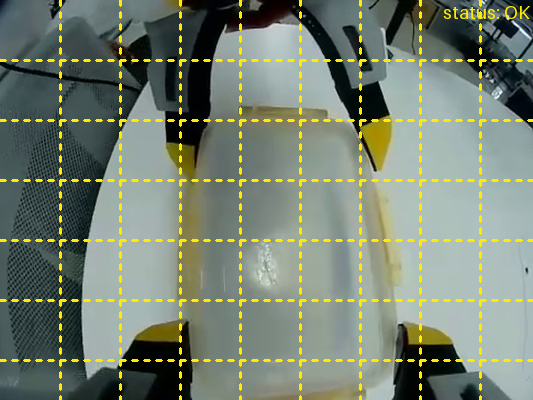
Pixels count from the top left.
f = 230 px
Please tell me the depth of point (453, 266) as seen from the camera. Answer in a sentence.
Point (453, 266) is at a depth of 182 millimeters.
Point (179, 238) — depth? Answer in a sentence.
The camera sees point (179, 238) at a depth of 187 millimeters.
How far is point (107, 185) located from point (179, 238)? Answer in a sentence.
Taking depth into account, point (107, 185) and point (179, 238) are 110 millimeters apart.
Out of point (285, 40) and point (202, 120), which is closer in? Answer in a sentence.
The nearer to the camera, of point (285, 40) and point (202, 120), is point (202, 120).
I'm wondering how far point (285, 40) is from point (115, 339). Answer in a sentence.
The direct distance between point (115, 339) and point (285, 40) works out to 471 millimeters.
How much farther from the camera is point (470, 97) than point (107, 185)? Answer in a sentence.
From the viewpoint, point (470, 97) is farther than point (107, 185) by approximately 138 millimeters.
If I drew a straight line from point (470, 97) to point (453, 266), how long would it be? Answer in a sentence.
The distance from point (470, 97) to point (453, 266) is 452 millimeters.
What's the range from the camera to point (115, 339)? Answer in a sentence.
From the look of it, point (115, 339) is 144 millimeters from the camera.
